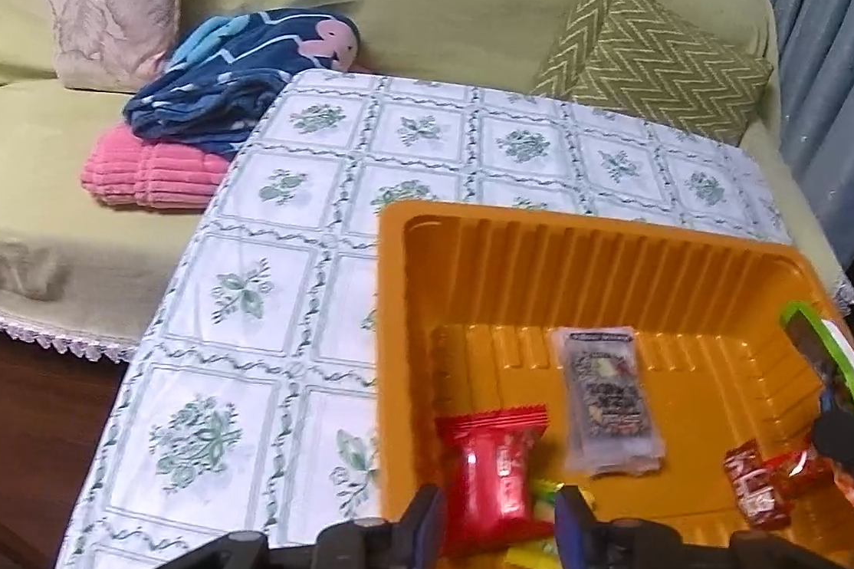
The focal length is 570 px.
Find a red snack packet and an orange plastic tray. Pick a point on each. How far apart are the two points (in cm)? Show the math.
Red snack packet: at (498, 471), depth ≈ 23.6 cm
Orange plastic tray: at (593, 249), depth ≈ 31.0 cm
Gap across the image ≈ 12.0 cm
Depth gap = 31.0 − 23.6 = 7.4 cm
Total distance = √(gap across the image² + depth gap²) = √(12.0² + 7.4²) = 14.1 cm
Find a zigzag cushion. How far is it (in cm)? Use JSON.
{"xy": [655, 57], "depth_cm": 91.3}
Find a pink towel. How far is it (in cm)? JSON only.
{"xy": [148, 173], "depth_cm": 74.7}
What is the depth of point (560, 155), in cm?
46.0
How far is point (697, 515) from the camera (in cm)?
27.9
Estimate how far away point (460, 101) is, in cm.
48.3
